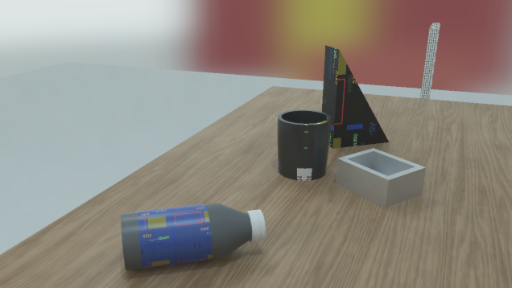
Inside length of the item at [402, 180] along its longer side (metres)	0.064
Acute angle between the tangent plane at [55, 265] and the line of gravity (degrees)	90
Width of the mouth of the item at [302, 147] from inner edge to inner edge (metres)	0.059
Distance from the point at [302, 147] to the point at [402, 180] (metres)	0.126
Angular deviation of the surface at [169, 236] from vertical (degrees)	29
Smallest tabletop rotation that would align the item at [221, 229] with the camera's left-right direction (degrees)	15
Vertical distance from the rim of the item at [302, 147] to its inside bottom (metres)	0.073
